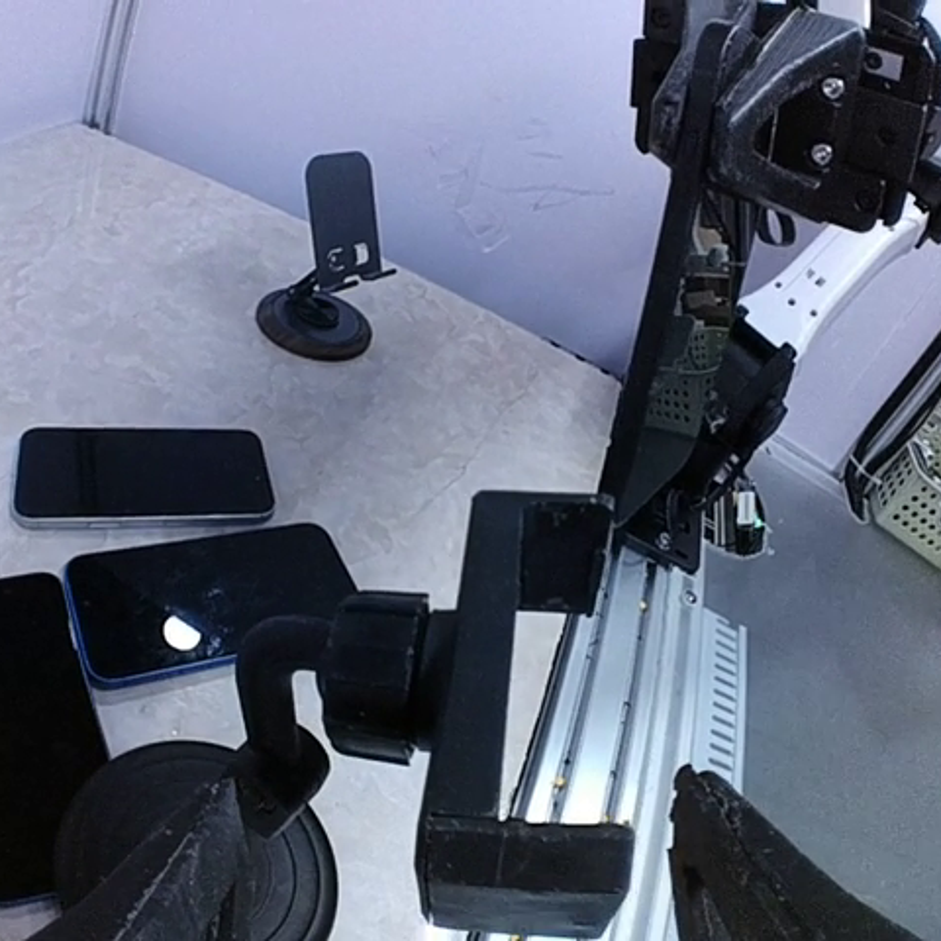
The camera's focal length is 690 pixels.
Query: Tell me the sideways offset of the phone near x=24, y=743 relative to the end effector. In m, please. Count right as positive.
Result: -0.174
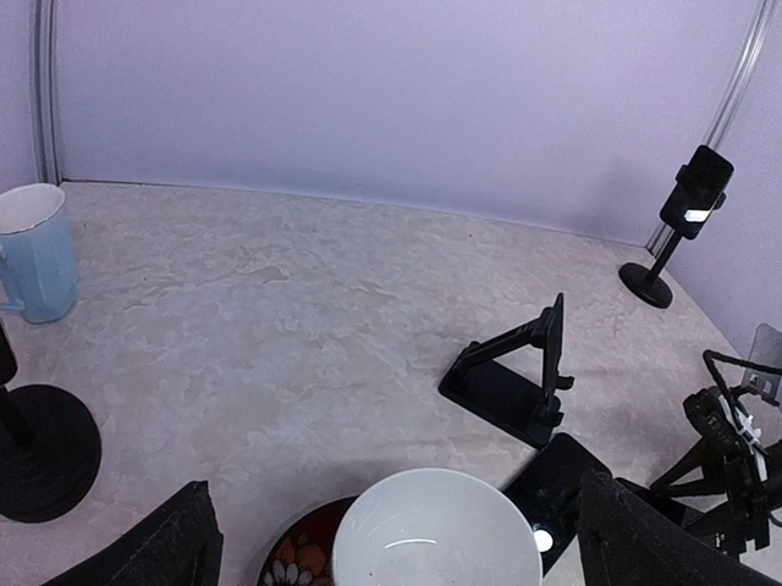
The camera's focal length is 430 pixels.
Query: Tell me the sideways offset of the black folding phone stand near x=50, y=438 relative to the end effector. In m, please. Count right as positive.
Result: -0.246
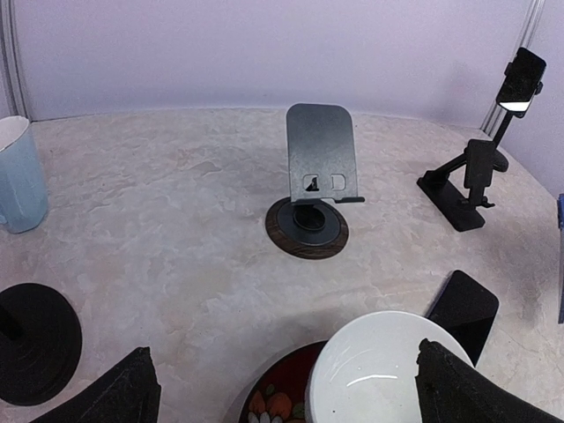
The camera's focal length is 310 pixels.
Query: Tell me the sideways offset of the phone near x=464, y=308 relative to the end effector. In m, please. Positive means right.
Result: 0.191
